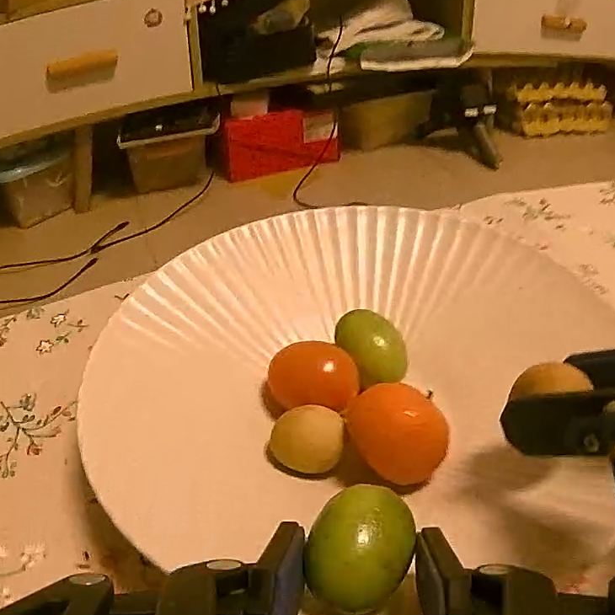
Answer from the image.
Question: In the image, should the small green fruit at x=371, y=346 move up or down to reach the small tan fruit at x=307, y=439?
A. down B. up
Answer: A

Question: Compared with 1.1 centimetres, is the small tan fruit at x=307, y=439 narrower?
A. Yes B. No
Answer: B

Question: To place the white plate at x=176, y=359 at the red-orange tomato at x=312, y=376, which direction across the image would it travel, left or right?
A. right B. left
Answer: A

Question: Given the location of the small tan fruit at x=307, y=439, what camera-frame translation (left/right, up/down, forward/back) would bring the white plate at x=176, y=359 to it?
A. right: 5.4 centimetres / down: 3.0 centimetres / back: 2.4 centimetres B. left: 5.4 centimetres / down: 3.0 centimetres / back: 2.4 centimetres C. right: 5.4 centimetres / up: 3.0 centimetres / back: 2.4 centimetres D. left: 5.4 centimetres / up: 3.0 centimetres / back: 2.4 centimetres
Answer: A

Question: Judging by the photo, is the white plate at x=176, y=359 more to the left or more to the right than the small green fruit at x=371, y=346?
A. right B. left
Answer: B

